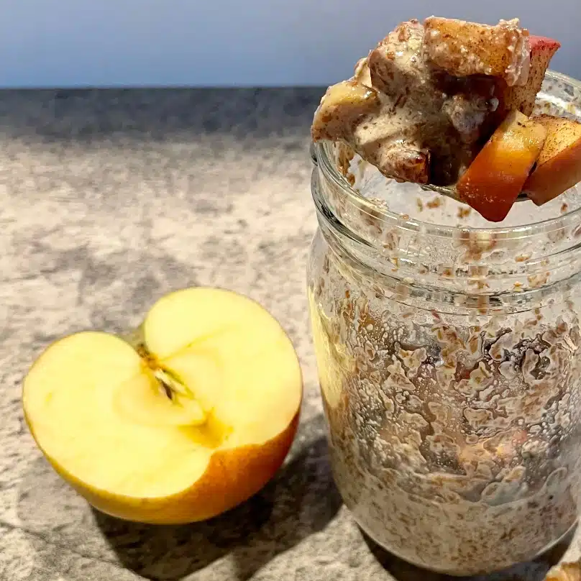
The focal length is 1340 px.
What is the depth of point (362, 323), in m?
0.312
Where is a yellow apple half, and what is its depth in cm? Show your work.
Location: (170, 408)
Edge pixels: (37, 443), (302, 376)
Apparent size = √((302 - 37)² + (443 - 376)²) = 273 px
Physical size ≈ 7.0 cm
Distance from the camera = focal length · physical size / apparent size = 1340 · 7.0 / 273 = 34.4 cm
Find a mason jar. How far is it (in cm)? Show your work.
Location: (471, 352)
Edge pixels: (440, 569), (550, 72)
Apparent size = √((550 - 440)² + (569 - 72)²) = 509 px
Physical size ≈ 11.8 cm
Distance from the camera = focal length · physical size / apparent size = 1340 · 11.8 / 509 = 31.1 cm
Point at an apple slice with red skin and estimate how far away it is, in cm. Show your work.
Location: (502, 167)
Edge pixels: (477, 209), (532, 119)
Apparent size = √((532 - 477)² + (209 - 119)²) = 105 px
Physical size ≈ 2.2 cm
Distance from the camera = focal length · physical size / apparent size = 1340 · 2.2 / 105 = 28.1 cm
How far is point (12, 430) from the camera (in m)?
0.386
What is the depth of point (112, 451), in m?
0.336
